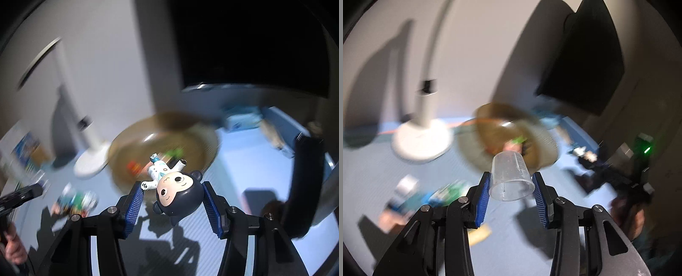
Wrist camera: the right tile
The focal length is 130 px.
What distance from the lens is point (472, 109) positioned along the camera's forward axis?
0.425 meters

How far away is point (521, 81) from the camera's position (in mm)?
447

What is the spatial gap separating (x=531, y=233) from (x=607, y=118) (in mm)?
1819

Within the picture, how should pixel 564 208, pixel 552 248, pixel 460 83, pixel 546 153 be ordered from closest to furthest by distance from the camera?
pixel 564 208
pixel 552 248
pixel 460 83
pixel 546 153

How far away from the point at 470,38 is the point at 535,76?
295 millimetres

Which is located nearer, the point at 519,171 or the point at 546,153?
the point at 519,171

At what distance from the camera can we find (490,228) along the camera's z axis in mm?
203

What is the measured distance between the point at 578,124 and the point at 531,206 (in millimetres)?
1128

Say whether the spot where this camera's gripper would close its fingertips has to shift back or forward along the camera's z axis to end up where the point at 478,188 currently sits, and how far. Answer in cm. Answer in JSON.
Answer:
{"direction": "back", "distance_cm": 4.2}

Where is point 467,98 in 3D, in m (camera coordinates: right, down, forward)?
(-0.139, -0.138, 0.380)

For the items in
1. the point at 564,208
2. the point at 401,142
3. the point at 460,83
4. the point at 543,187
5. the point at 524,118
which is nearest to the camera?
the point at 564,208

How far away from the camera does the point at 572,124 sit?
0.635 m

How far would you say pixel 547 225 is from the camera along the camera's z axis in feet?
0.214

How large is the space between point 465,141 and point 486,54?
0.255 metres

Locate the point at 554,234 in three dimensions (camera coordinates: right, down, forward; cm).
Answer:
(10.2, 21.4, 23.3)

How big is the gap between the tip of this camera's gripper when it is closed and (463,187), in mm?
137

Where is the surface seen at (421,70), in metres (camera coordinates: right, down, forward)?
(-0.227, -0.181, 0.237)

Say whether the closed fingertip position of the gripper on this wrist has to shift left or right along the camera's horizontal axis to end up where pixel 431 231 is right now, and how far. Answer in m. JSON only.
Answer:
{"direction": "left", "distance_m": 0.043}

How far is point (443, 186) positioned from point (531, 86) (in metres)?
0.465

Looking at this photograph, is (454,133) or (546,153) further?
(546,153)

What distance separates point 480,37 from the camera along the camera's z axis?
0.257m

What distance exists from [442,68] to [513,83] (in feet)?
0.840

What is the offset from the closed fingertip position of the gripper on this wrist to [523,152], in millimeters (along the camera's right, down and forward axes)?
(40, -3, 265)

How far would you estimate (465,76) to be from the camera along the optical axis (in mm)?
323

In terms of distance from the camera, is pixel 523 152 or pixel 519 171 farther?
pixel 523 152

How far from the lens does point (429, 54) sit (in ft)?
0.588

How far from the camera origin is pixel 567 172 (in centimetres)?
43.5
